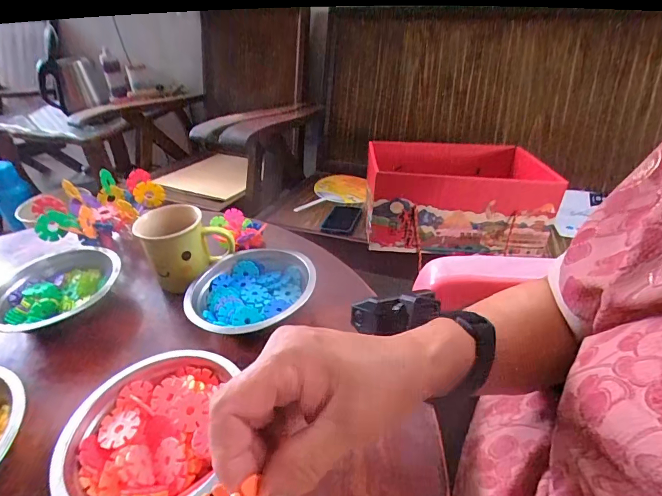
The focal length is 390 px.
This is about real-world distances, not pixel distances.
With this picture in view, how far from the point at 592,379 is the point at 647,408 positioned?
0.118ft

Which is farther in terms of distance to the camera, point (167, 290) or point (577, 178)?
point (577, 178)

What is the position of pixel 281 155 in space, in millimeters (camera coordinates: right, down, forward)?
(-149, -276, 1166)

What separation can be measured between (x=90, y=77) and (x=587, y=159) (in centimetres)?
147.4

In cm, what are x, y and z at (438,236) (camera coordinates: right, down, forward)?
(22.6, -2.4, 82.3)

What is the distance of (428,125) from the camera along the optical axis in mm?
1240

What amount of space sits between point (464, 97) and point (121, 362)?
3.729 ft

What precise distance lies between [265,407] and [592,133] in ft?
3.800

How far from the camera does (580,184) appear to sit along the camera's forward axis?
1.028m

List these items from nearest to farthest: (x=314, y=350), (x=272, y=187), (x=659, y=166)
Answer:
(x=314, y=350) → (x=659, y=166) → (x=272, y=187)

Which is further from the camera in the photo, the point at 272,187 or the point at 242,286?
the point at 272,187

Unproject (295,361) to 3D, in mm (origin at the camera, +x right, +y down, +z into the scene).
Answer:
(-16, 50, 173)

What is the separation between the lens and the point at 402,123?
46.06 inches

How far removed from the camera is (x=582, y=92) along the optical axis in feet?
3.240

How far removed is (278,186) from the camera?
49.05 inches

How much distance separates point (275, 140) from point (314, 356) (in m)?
0.993

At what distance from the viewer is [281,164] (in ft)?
3.959

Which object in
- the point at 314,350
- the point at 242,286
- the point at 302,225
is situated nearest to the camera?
the point at 314,350

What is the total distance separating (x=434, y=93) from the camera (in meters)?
1.135

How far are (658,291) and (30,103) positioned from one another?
214.0 centimetres

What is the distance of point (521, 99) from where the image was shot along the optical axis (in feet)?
3.426

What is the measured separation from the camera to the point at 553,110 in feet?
3.356

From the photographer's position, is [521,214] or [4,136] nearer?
[521,214]
